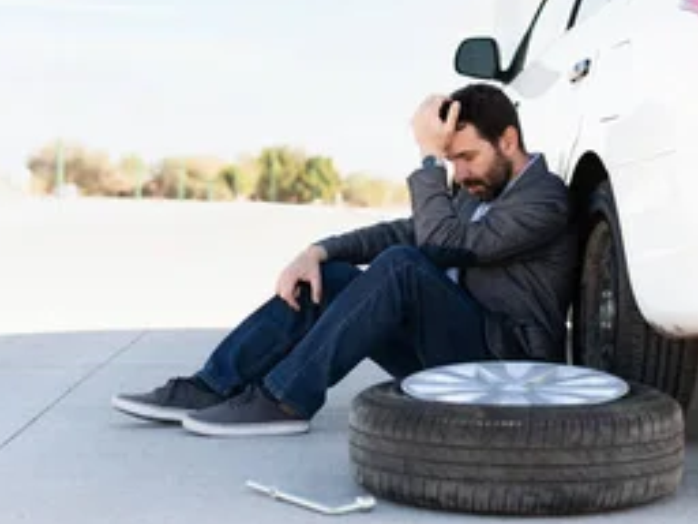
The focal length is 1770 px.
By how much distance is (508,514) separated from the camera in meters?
4.59

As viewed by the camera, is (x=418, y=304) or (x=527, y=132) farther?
(x=527, y=132)

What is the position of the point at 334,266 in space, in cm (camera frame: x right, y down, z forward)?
(-5, 1, 612)

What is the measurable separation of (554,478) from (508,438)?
16 centimetres

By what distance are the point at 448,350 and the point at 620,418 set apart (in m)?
1.24

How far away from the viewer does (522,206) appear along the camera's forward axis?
5.81 m

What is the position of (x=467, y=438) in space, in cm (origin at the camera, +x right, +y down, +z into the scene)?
(31, 45, 455)

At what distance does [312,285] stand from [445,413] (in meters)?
1.40

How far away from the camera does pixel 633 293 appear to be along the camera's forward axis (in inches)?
205

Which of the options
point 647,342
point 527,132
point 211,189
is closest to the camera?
point 647,342

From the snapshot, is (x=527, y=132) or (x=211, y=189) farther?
(x=211, y=189)

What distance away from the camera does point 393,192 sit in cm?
5827

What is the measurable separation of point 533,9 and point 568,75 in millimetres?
1447

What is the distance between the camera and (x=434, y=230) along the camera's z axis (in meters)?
5.95

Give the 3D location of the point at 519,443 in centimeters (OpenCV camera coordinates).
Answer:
(44, 46, 452)

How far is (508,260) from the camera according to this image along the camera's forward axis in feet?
19.5

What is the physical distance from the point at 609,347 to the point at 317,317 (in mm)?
1038

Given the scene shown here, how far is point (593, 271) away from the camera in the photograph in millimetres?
5918

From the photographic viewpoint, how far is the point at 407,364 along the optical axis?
236 inches

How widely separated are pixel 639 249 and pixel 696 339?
343 mm

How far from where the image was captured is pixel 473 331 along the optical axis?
228 inches

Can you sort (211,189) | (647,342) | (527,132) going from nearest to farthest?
(647,342) < (527,132) < (211,189)

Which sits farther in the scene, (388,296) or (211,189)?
(211,189)
